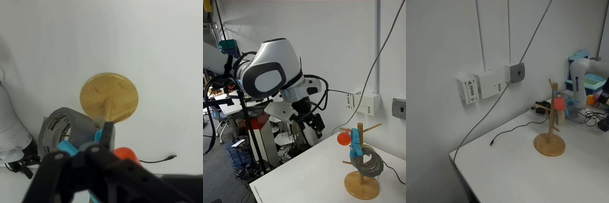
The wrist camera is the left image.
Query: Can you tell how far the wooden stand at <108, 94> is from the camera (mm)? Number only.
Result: 572
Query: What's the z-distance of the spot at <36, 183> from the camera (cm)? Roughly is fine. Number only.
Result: 9
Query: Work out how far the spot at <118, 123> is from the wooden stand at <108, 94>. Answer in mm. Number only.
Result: 116
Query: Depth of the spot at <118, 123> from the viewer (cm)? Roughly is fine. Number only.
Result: 64
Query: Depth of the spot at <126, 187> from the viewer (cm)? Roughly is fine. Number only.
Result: 8
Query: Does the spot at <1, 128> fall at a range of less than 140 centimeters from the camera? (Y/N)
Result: Y.
